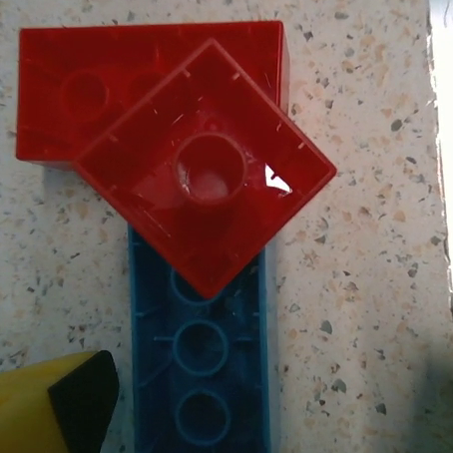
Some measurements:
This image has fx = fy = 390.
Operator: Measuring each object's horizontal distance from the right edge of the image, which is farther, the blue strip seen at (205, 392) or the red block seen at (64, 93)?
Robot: The red block
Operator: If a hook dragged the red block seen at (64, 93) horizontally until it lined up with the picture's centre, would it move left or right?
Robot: Right
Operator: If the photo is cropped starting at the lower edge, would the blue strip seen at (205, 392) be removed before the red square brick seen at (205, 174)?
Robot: Yes
